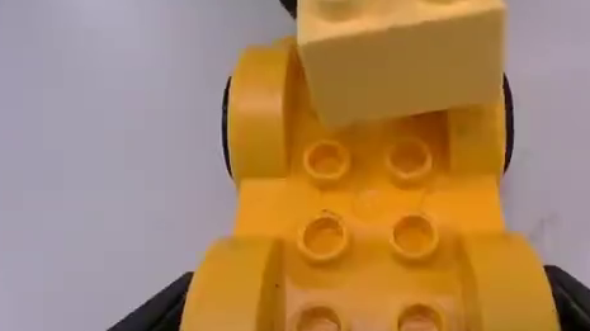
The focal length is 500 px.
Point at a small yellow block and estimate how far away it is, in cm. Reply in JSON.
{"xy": [402, 10], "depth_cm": 7.8}
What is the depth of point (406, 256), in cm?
8.5
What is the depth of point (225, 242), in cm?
8.5
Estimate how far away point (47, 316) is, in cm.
10.7
